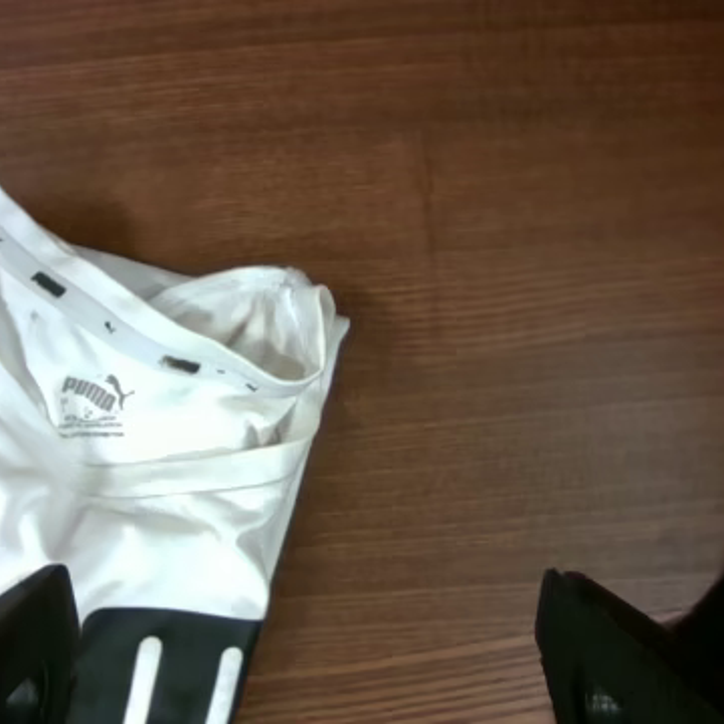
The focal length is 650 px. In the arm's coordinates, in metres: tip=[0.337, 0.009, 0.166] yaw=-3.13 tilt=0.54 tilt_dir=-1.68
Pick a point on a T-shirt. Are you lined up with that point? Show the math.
T-shirt: pixel (79, 423)
Going straight down, the gripper lands at: (296, 494)
Gap right in the picture ≈ -0.079 m
Gap up in the picture ≈ 0.026 m
Picture right, in the arm's axes = (cos(yaw), sin(yaw)) = (cos(-3.13), sin(-3.13)) = (-1.000, -0.012)
Picture up, in the arm's axes = (-sin(yaw), cos(yaw)) = (0.012, -1.000)
Move = gap right * picture right + gap up * picture up = -0.079 * (-1.000, -0.012) + 0.026 * (0.012, -1.000) = (0.079, -0.025) m
Target = tip + move = (0.337, 0.009) + (0.079, -0.025) = (0.416, -0.016) m
Length of the move = sqrt(0.079^2 + (-0.025)^2) = 0.083 m
Lined up (within 0.02 m)? 0.083 >= 0.02, so no
